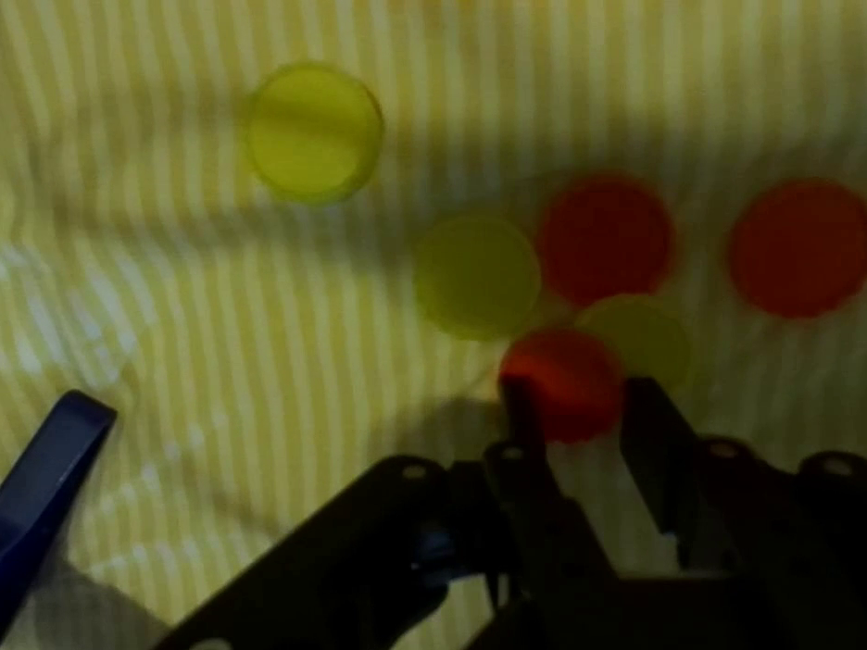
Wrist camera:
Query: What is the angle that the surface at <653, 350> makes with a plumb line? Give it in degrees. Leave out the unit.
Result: 84
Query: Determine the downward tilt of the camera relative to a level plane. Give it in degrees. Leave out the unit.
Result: 72
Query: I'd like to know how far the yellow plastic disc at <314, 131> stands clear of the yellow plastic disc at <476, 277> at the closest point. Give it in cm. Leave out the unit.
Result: 1.9
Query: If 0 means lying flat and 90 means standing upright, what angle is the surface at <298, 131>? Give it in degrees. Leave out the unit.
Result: 13
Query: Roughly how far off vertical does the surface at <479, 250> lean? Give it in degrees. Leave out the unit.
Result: 89
